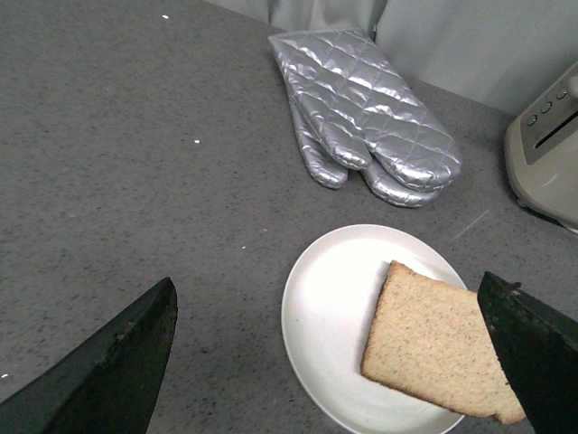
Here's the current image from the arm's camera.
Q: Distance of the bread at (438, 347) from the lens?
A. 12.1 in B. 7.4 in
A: A
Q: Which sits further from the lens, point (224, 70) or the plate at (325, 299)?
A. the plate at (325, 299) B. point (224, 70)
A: B
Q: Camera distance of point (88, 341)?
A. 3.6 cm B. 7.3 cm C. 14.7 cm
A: B
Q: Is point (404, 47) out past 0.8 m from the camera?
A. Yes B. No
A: B
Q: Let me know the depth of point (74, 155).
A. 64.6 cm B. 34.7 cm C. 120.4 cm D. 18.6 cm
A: B
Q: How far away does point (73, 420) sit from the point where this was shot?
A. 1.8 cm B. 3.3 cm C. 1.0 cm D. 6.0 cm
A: D
